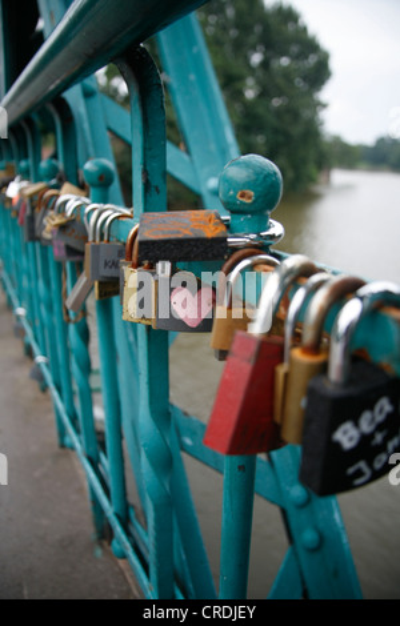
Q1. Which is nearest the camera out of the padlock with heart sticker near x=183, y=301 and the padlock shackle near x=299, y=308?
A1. padlock shackle

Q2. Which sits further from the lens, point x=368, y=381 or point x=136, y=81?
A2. point x=136, y=81

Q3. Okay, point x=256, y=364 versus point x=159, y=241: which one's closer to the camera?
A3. point x=256, y=364

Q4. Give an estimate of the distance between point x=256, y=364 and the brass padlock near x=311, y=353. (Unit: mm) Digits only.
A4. 23

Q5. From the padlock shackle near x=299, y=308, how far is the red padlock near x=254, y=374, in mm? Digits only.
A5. 34

